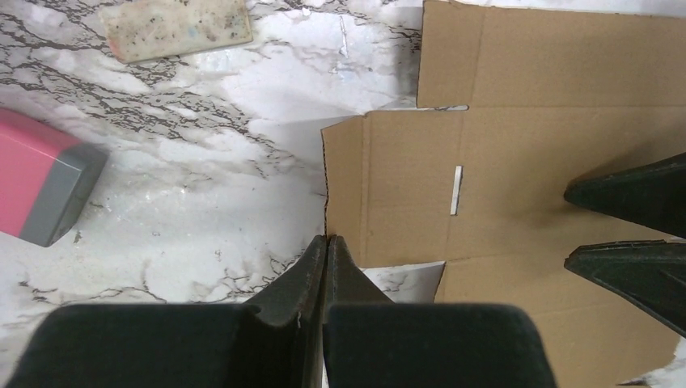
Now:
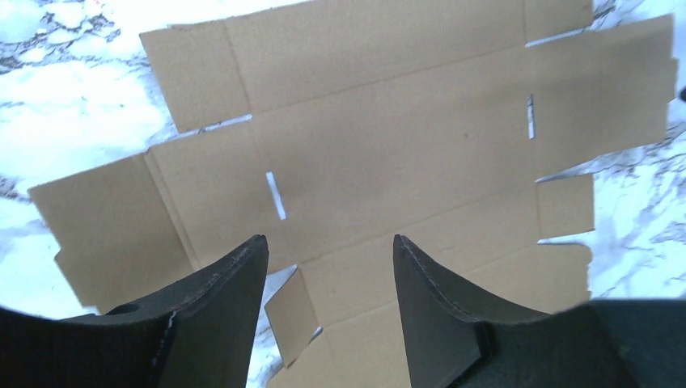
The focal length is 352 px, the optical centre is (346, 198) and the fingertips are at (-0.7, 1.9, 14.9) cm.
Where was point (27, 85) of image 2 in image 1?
[299, 27]
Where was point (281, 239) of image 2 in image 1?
[444, 233]
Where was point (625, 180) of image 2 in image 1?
out of view
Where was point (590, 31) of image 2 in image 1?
out of view
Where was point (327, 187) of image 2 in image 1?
[501, 195]
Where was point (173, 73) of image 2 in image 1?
[434, 48]
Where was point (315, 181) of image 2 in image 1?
[494, 186]
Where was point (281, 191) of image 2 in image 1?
[462, 188]
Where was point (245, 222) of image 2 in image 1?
[421, 208]
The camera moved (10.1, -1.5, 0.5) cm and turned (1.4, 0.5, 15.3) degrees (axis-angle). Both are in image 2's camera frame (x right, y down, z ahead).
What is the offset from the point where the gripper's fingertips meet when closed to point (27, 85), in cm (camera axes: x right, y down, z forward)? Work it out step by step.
Same point in image 1: (299, 27)
Lens distortion: small
Corrected for the turn = (299, 27) rotated by (-1.4, -0.5, -15.3) degrees = (254, 56)
Disparity in x = 254 − 27 = 227 px
Pixels from centre = 254 − 346 = -92 px
Depth = (focal length × move right − pixels from centre × move ahead) ÷ disparity = (352 × 10.1 − (-92) × 0.5) ÷ 227 = (3555.2 − (-46)) ÷ 227 = 3601.2 ÷ 227 = 15.9 cm
Right of the camera ≈ -14.6 cm
Down from the camera ≈ -5.2 cm
Offset = (right, down, depth) − fingertips = (-14.6, -5.2, 15.9) − (-0.7, 1.9, 14.9) = (-13.9, -7.1, 1.0) cm
Between the fingers? no
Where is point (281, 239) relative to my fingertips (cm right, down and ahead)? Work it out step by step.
Same point in image 1: (444, 233)
Lens distortion: small
Corrected for the turn = (444, 233) rotated by (-1.4, -0.5, -15.3) degrees = (448, 215)
Disparity in x = 448 − 281 = 167 px
Pixels from centre = 448 − 346 = 102 px
Depth = (focal length × move right − pixels from centre × move ahead) ÷ disparity = (352 × 10.1 − 102 × 0.5) ÷ 167 = (3555.2 − 51) ÷ 167 = 3504.2 ÷ 167 = 21.0 cm
Right of the camera = (x − centre x) × depth ÷ focal length = (281 − 346) × 21.0 ÷ 352 = -3.9 cm
Down from the camera = (y − centre y) × depth ÷ focal length = (239 − 198) × 21.0 ÷ 352 = 2.4 cm
Offset = (right, down, depth) − fingertips = (-3.9, 2.4, 21.0) − (-0.7, 1.9, 14.9) = (-3.2, 0.5, 6.1) cm
Between the fingers? no
